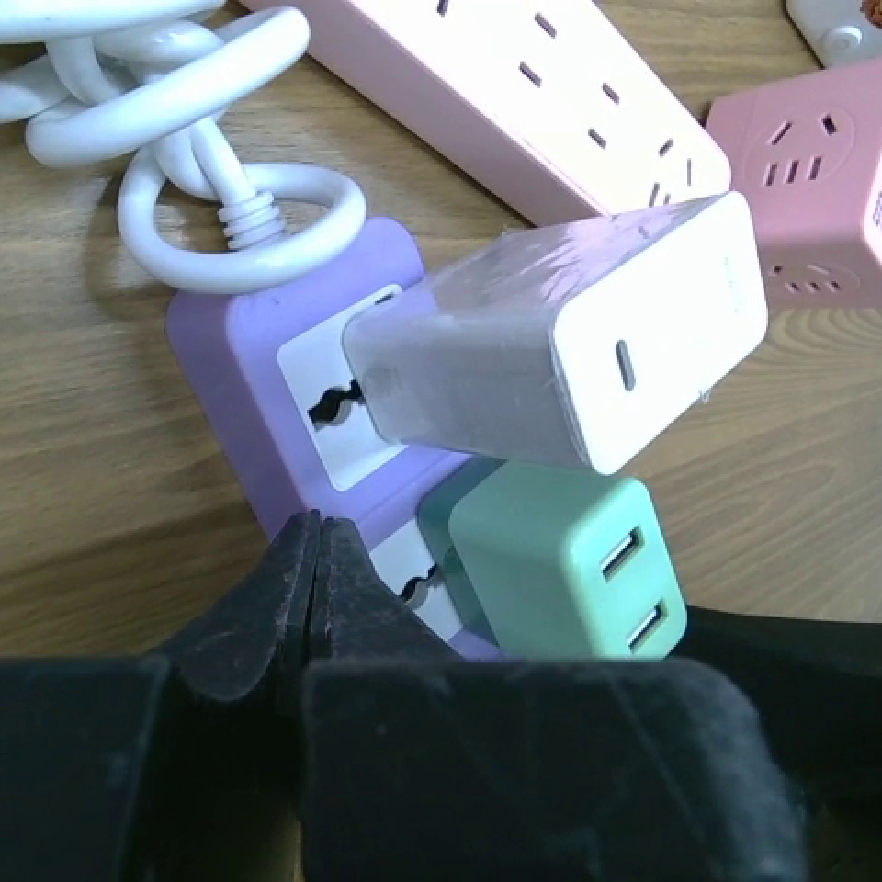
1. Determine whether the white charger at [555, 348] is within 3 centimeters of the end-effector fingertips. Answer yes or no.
No
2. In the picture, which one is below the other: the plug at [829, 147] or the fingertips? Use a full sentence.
In the picture, the fingertips are below the plug at [829, 147].
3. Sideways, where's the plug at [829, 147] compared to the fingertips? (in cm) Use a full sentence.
The lateral move that lines the hand up with the plug at [829, 147] is 15.1 centimeters to the right.
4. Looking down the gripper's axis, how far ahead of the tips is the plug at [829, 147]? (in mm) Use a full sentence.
The along-axis distance from the fingertips to the plug at [829, 147] works out to 125 millimeters.
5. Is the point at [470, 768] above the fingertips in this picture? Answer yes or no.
No.
